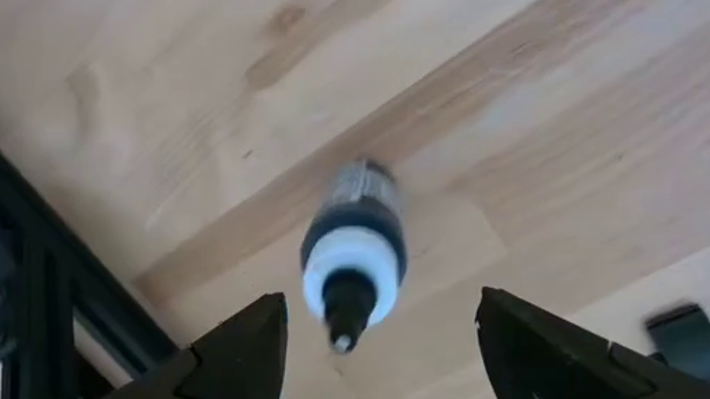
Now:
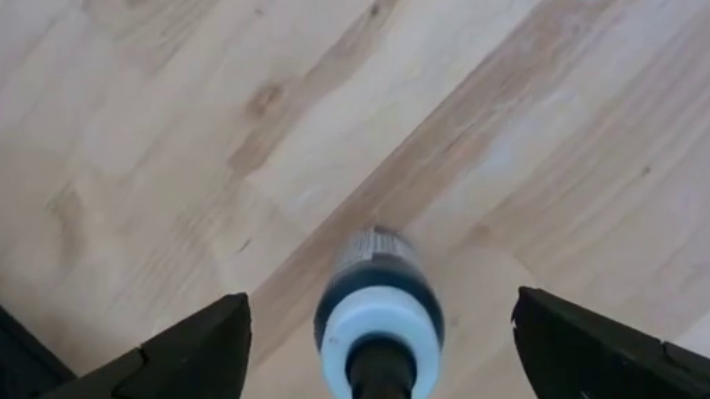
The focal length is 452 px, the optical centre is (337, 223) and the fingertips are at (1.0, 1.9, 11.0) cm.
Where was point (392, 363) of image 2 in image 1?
[359, 293]
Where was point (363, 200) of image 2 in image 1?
[361, 134]
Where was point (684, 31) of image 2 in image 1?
[693, 35]
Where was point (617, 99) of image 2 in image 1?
[615, 86]
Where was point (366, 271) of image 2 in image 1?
[352, 213]
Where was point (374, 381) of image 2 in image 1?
[343, 304]
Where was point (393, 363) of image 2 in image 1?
[360, 293]
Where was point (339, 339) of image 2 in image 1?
[320, 267]
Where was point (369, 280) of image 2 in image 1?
[353, 220]
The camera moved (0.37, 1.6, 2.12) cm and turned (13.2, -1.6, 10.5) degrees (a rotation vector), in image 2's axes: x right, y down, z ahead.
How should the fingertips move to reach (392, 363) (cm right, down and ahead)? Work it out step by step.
In image 1: (359, 293)
Lens distortion: small
Corrected for the turn = (359, 293) rotated by (-13.2, 1.6, -10.5) degrees = (397, 398)
Parallax in y = 398 - 363 = 35 px
Pixels from centre = 398 - 223 = 175 px
Depth = (focal length × move down - pixels from centre × move ahead) / parallax = (452 × 1.6 - 175 × 2.12) / 35 = (723.2 - 371) / 35 = 352.2 / 35 = 10.1 cm
Right of the camera = (x - centre x) × depth / focal length = (392 - 337) × 10.1 / 452 = 1.2 cm
Down from the camera = (y - centre y) × depth / focal length = (363 - 223) × 10.1 / 452 = 3.1 cm
Offset = (right, down, depth) - fingertips = (1.2, 3.1, 10.1) - (1.0, 1.9, 11.0) = (0.2, 1.2, -0.9) cm
Between the fingers? yes
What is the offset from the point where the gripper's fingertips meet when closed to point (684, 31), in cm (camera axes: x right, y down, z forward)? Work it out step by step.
In image 1: (693, 35)
Lens distortion: small
Corrected for the turn = (693, 35) rotated by (-13.2, 1.6, -10.5) degrees = (655, 88)
Parallax in y = 88 - 31 = 57 px
Pixels from centre = 88 - 223 = -135 px
Depth = (focal length × move down - pixels from centre × move ahead) / parallax = (452 × 1.6 - (-135) × 2.12) / 57 = (723.2 - (-286.2)) / 57 = 1009.4 / 57 = 17.7 cm
Right of the camera ≈ 13.8 cm
Down from the camera ≈ -7.6 cm
Offset = (right, down, depth) - fingertips = (13.8, -7.6, 17.7) - (1.0, 1.9, 11.0) = (12.8, -9.5, 6.7) cm
Between the fingers? no
